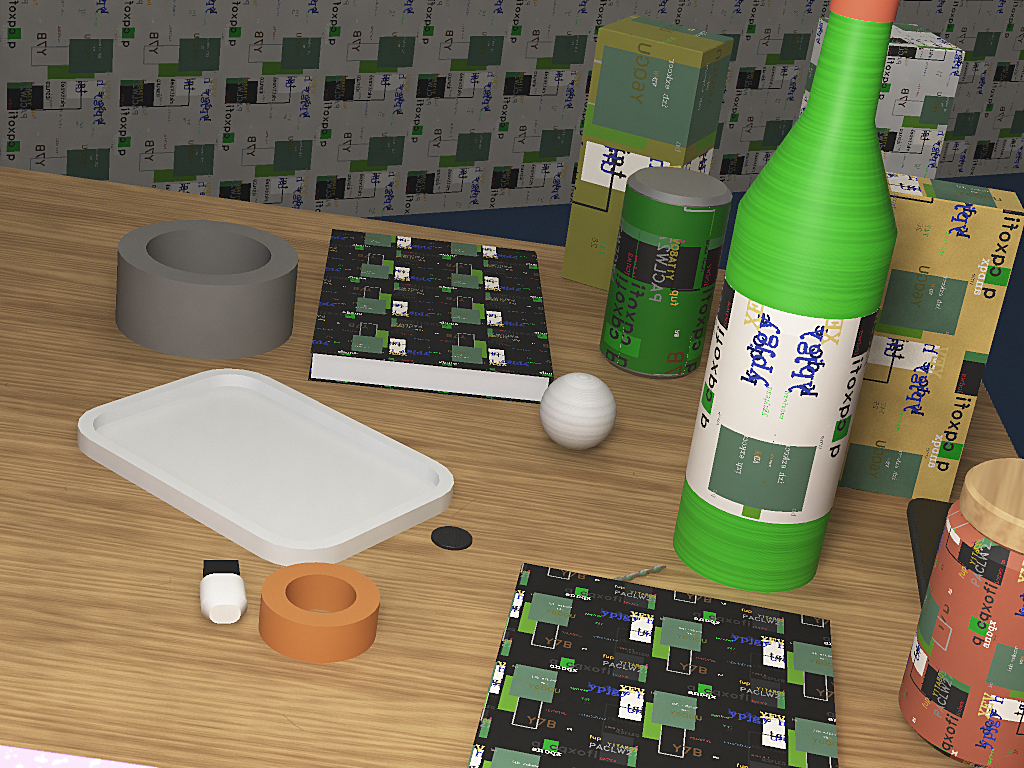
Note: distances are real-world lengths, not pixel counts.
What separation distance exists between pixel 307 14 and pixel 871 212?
3.138 meters

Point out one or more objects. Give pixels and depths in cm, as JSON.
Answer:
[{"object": "can", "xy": [664, 272], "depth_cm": 103.4}]

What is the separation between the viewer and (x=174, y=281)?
98.8cm

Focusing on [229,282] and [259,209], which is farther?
[259,209]

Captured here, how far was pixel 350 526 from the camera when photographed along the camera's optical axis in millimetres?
847

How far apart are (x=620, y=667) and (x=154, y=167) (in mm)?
3155

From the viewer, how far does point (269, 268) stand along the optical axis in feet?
3.361

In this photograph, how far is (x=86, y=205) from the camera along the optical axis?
1.217 metres

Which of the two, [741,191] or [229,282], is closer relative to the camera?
[229,282]

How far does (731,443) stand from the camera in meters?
0.821

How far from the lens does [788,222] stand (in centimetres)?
77.3

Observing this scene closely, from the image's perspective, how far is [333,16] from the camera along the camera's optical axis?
149.36 inches

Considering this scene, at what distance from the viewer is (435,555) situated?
83.8 centimetres

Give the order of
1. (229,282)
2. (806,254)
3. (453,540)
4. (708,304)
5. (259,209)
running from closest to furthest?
(806,254)
(453,540)
(229,282)
(708,304)
(259,209)

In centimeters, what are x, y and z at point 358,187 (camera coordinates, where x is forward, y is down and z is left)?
(401.8, -46.8, 36.6)

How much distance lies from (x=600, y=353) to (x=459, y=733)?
1.402ft

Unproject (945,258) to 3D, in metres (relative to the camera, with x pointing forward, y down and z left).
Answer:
(0.903, -0.067, -0.232)

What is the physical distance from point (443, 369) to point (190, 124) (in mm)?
2863
